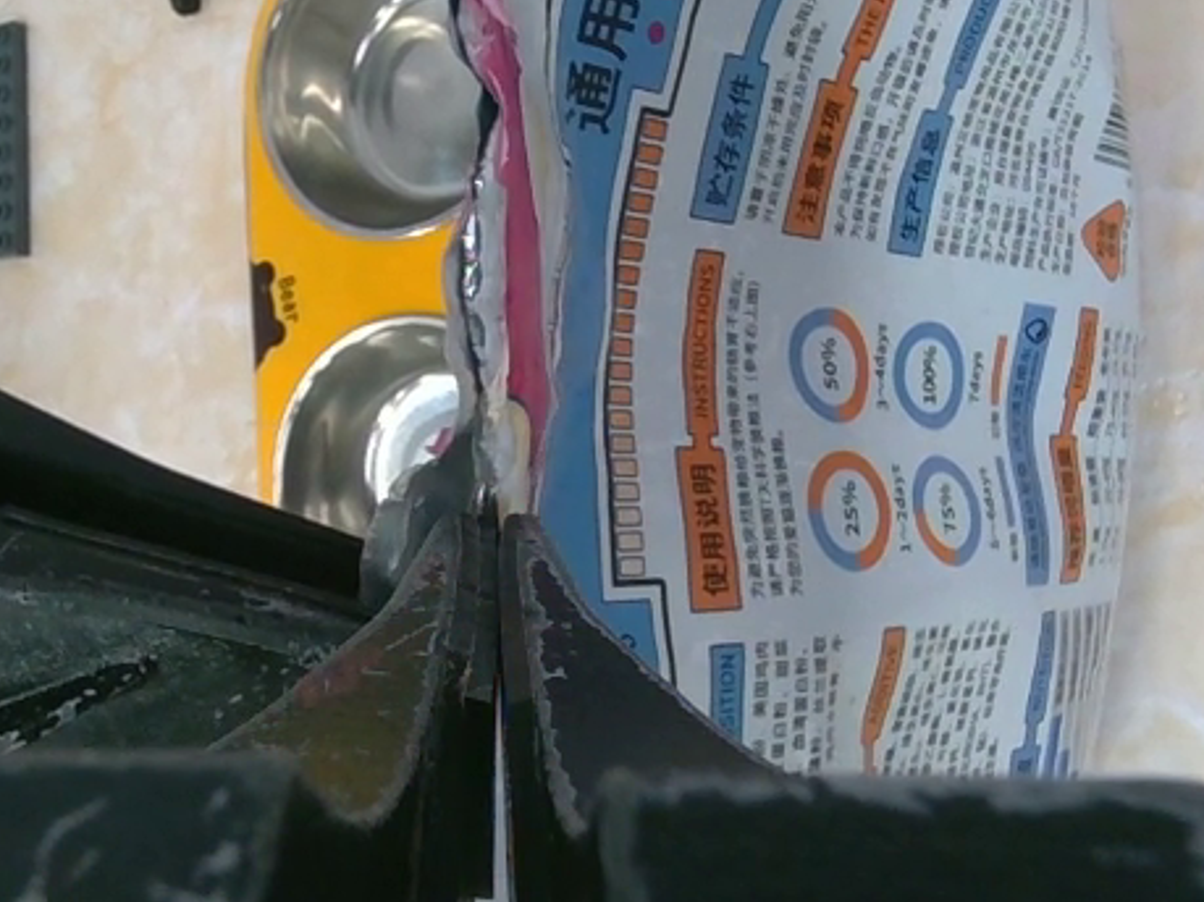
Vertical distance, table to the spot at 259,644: 13 inches.
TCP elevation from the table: 12 inches.
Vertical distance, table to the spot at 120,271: 0 inches.
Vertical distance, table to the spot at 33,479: 13 inches.
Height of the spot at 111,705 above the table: 13 inches.
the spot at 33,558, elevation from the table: 13 inches.
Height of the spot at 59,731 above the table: 13 inches.
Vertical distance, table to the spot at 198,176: 0 inches.
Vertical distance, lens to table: 17 inches.
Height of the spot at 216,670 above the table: 13 inches.
